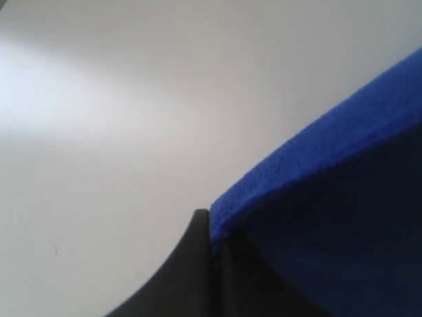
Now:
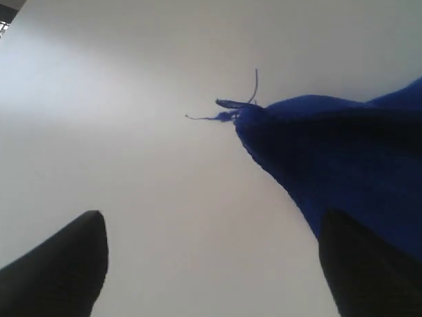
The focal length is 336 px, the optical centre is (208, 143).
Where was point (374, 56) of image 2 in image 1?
[279, 35]
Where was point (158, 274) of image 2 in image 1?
[120, 238]
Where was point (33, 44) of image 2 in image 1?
[7, 47]
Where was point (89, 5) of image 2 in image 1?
[56, 9]
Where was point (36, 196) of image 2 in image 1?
[13, 185]
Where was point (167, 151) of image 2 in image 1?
[125, 131]
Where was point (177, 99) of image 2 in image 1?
[132, 84]
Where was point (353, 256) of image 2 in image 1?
on the gripper
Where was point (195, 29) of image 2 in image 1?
[145, 24]
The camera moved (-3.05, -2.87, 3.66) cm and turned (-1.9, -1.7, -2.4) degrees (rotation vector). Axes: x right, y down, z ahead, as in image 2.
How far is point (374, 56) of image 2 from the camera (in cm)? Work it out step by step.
Match in image 1: (279, 35)
Lens distortion: small
Corrected for the turn = (279, 35) rotated by (1.9, 1.7, 2.4) degrees = (295, 25)
Shift in x = 295 - 374 = -79 px
Pixels from centre = 295 - 208 = 87 px
Depth = (focal length · move right - pixels from centre · move ahead) / shift = (336 · (-3.05) - 87 · 3.66) / (-79) = (-1024.8 - 318.42) / (-79) = -1343.22 / (-79) = 17.0 cm
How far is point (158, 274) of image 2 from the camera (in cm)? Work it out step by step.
Match in image 1: (120, 238)
Lens distortion: small
Corrected for the turn = (120, 238) rotated by (1.9, 1.7, 2.4) degrees = (128, 222)
Shift in y = 222 - 274 = -52 px
Pixels from centre = 222 - 143 = 79 px
Depth = (focal length · move down - pixels from centre · move ahead) / shift = (336 · (-2.87) - 79 · 3.66) / (-52) = (-964.32 - 289.14) / (-52) = -1253.46 / (-52) = 24.1 cm
